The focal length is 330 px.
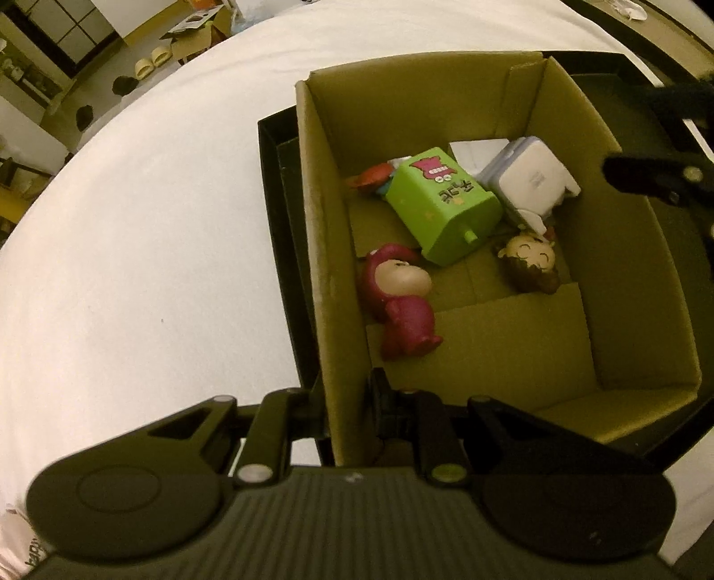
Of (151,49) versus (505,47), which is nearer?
(505,47)

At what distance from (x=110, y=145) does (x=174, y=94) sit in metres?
0.114

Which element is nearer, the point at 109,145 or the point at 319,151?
the point at 319,151

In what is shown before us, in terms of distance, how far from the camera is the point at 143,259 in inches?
10.30

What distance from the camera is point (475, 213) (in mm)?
166

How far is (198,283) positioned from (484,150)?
23.6 centimetres

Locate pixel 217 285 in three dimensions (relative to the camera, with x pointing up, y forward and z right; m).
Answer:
(0.008, 0.240, -0.108)

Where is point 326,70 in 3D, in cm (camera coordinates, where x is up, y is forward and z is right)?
(12.5, 15.2, -1.6)

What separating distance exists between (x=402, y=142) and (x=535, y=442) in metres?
0.197

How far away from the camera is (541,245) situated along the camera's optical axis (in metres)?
0.172

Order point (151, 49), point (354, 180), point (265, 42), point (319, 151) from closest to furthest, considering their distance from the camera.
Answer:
point (319, 151)
point (354, 180)
point (265, 42)
point (151, 49)

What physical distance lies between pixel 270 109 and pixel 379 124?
0.474 ft

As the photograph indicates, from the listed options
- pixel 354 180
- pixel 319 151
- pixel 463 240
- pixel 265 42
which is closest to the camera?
pixel 319 151

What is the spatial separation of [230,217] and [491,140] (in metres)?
0.208

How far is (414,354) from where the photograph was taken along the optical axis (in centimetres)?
17.9

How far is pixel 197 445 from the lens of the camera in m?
0.066

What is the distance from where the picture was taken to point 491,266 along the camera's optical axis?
19.6cm

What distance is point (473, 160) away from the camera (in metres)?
0.198

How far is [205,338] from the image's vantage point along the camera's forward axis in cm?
23.3

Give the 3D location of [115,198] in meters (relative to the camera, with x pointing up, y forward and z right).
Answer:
(0.111, 0.291, -0.273)

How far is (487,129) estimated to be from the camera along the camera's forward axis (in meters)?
0.195

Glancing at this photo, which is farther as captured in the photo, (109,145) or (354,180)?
(109,145)

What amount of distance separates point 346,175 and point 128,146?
1.002 feet
